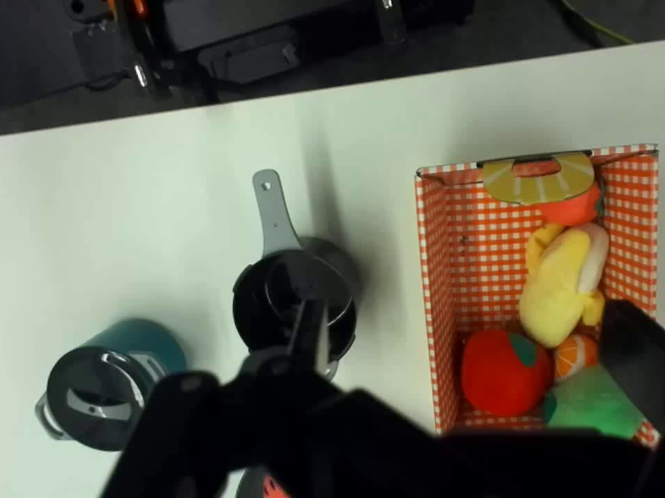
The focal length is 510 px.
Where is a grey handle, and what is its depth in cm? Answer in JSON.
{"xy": [280, 236], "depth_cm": 45.2}
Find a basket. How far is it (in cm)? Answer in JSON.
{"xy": [474, 229], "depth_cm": 49.5}
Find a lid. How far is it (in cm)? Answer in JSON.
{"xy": [101, 382], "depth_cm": 48.4}
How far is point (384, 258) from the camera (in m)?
0.526
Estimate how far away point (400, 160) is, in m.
0.500
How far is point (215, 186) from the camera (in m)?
0.524
